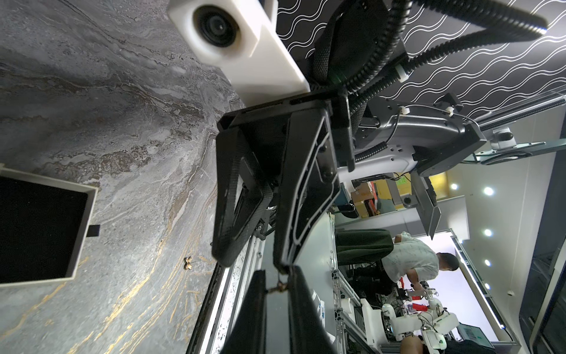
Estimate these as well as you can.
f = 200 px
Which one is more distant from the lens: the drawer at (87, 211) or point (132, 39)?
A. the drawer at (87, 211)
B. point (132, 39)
B. point (132, 39)
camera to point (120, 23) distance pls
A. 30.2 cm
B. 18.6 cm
A. 30.2 cm
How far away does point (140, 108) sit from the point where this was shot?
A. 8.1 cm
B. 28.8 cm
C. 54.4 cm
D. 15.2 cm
B. 28.8 cm
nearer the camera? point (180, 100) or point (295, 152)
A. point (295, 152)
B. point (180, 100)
A. point (295, 152)
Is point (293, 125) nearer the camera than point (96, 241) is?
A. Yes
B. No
A. Yes
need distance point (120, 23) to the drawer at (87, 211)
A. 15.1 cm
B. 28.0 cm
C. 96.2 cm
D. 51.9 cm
B. 28.0 cm
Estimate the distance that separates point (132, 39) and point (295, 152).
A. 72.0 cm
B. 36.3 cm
B. 36.3 cm
